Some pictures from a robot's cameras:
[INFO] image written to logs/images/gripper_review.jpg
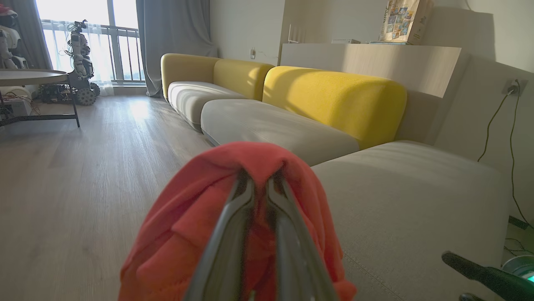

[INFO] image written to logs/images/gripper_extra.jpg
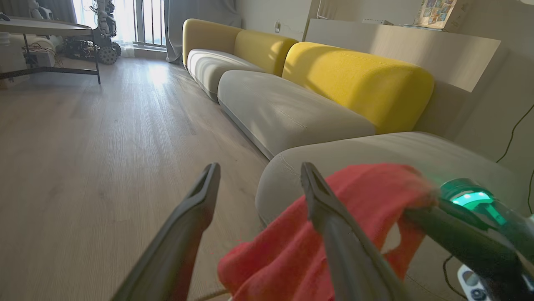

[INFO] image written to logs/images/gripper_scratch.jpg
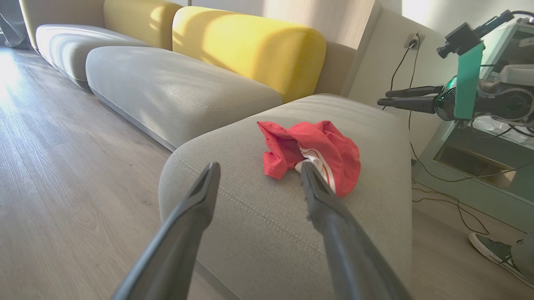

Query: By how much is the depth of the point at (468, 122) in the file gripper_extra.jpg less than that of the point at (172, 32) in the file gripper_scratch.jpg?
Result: 0.37 metres
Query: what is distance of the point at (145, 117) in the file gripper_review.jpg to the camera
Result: Approximately 2.16 metres
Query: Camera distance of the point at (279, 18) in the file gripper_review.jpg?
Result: Approximately 2.04 metres
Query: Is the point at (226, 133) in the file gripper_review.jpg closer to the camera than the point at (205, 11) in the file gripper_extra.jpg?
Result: Yes
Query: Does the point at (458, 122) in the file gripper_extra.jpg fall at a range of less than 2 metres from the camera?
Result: Yes
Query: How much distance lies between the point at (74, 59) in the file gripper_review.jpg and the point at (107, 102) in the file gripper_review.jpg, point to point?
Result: Approximately 0.58 metres
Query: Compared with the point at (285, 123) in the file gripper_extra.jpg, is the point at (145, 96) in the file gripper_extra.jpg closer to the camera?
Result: No
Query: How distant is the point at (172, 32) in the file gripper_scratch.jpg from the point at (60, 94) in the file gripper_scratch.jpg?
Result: Approximately 0.87 metres
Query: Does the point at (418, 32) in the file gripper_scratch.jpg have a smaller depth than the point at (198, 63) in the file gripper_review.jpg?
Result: Yes
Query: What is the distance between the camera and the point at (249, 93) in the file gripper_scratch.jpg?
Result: Approximately 0.91 metres
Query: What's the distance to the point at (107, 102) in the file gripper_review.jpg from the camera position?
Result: Approximately 2.58 metres
